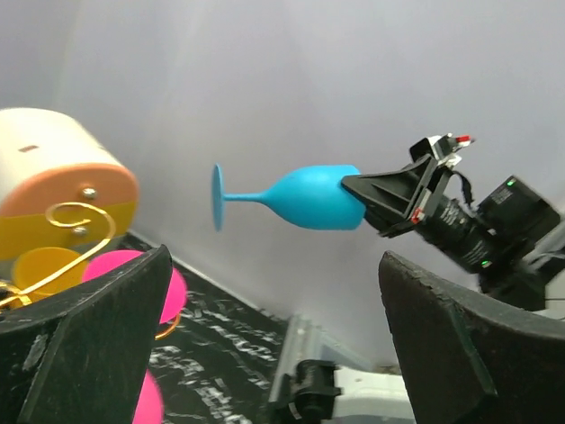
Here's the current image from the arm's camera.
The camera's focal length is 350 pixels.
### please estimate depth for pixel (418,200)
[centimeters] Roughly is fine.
It's about 39cm away.

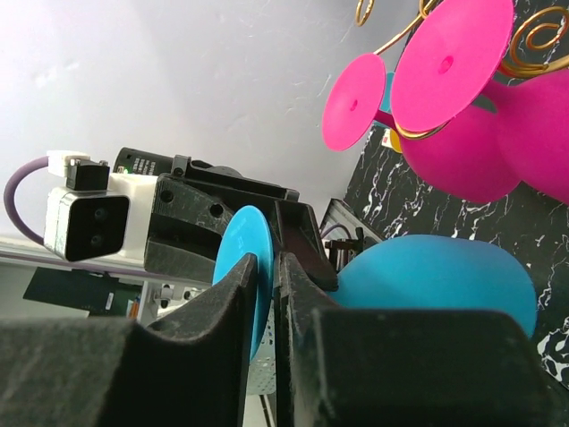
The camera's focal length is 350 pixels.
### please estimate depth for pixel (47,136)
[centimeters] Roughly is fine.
It's about 73cm away.

